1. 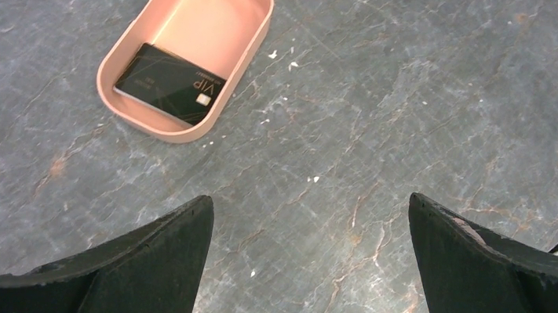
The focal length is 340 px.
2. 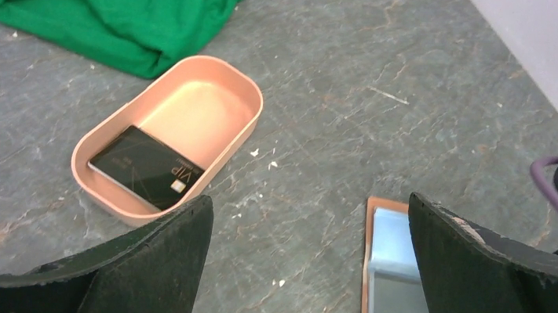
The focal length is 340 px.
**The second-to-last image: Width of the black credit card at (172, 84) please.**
Looks like 5.4 cm.

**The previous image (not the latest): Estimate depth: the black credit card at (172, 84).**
Estimated at 31.9 cm.

